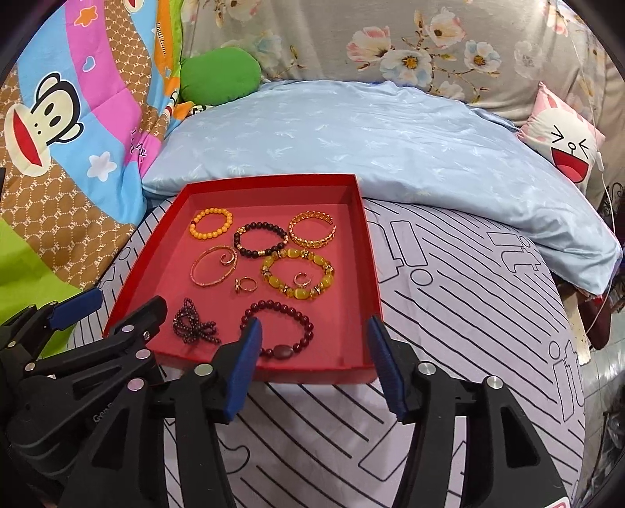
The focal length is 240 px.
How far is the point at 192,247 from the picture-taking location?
28.3 centimetres

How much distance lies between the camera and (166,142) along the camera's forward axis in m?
0.460

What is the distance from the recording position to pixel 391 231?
289mm

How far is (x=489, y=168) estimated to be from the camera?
368 mm

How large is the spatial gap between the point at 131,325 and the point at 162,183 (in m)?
0.355

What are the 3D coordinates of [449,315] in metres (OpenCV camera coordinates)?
(0.134, 0.052, 0.210)

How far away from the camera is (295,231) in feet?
0.965

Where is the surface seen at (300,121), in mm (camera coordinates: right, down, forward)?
(-30, -316, 476)

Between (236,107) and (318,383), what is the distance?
31.12 inches

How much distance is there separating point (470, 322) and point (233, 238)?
287mm

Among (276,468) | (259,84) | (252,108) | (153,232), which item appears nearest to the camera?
(276,468)

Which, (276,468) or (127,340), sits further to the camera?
(276,468)

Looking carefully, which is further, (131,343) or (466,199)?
(466,199)

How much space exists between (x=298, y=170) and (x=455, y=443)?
0.368 m

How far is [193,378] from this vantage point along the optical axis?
2.67 inches

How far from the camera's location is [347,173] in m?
0.319

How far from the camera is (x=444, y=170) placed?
33.6cm

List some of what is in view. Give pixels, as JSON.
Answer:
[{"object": "red bead bracelet", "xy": [287, 328]}]
